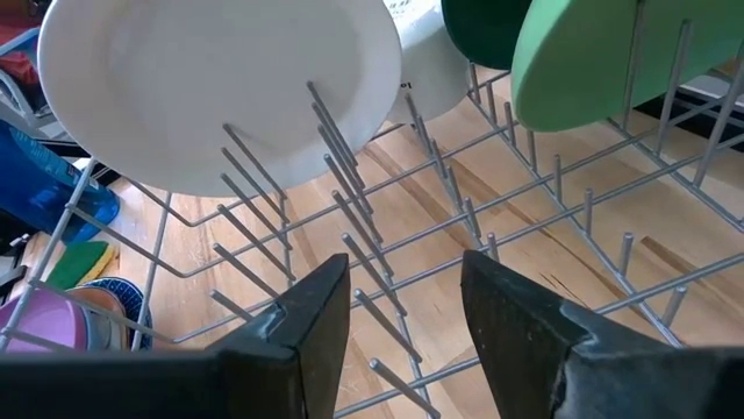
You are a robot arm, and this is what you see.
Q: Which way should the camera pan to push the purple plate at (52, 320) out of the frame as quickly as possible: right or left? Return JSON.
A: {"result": "right"}
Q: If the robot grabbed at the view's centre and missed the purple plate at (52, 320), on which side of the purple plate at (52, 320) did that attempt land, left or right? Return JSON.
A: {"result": "right"}
